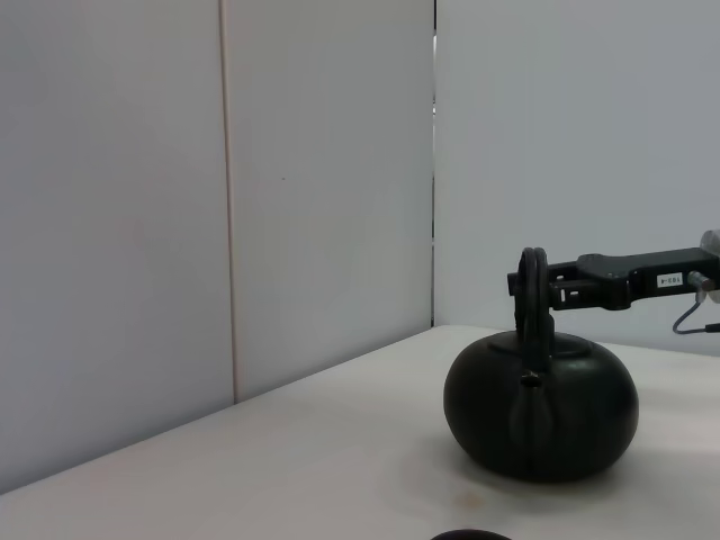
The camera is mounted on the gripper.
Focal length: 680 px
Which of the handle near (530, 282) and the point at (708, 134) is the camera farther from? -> Looks like the point at (708, 134).
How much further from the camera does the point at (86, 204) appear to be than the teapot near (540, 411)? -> 0.075 m behind.
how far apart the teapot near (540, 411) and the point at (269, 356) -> Straight line: 0.330 m.
